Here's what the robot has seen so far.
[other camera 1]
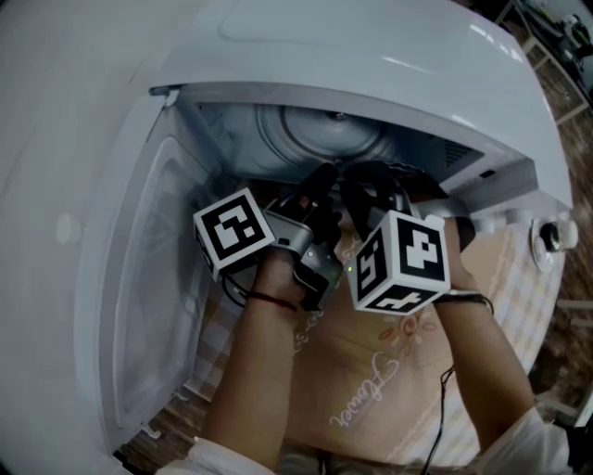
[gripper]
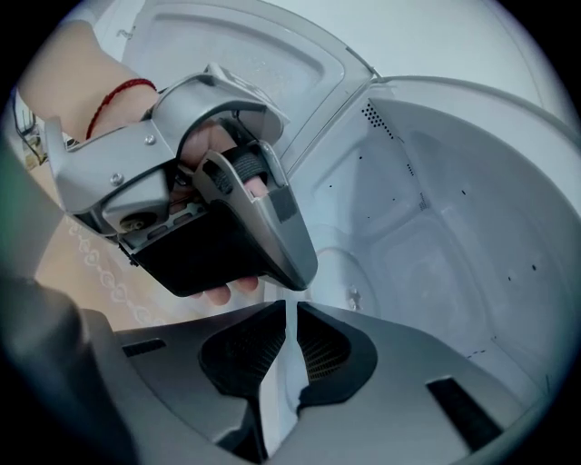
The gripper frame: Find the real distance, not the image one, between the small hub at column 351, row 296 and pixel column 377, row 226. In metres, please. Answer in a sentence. Going straight from the small hub at column 351, row 296 to pixel column 377, row 226 covers 0.167 m.
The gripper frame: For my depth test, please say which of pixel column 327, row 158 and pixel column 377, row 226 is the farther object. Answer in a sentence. Of the pair pixel column 327, row 158 and pixel column 377, row 226, the one farther out is pixel column 377, row 226.
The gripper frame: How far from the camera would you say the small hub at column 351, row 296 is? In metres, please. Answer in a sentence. The small hub at column 351, row 296 lies at roughly 0.189 m from the camera.
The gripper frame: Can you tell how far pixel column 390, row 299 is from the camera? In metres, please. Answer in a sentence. Pixel column 390, row 299 appears at a camera distance of 0.222 m.
